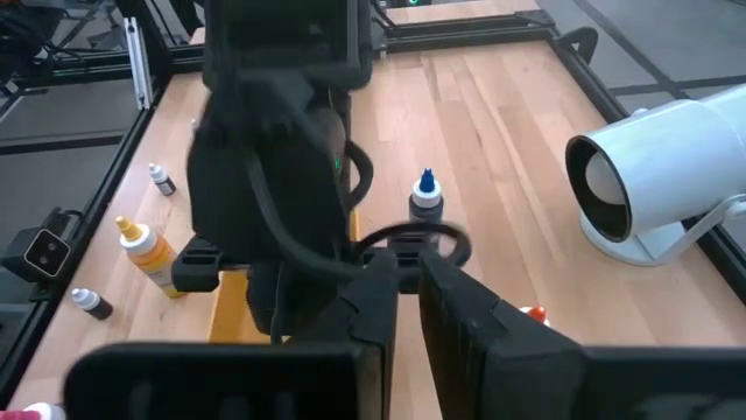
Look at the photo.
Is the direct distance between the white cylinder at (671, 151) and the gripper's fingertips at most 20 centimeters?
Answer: No
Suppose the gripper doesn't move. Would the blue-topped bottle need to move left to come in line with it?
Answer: Yes
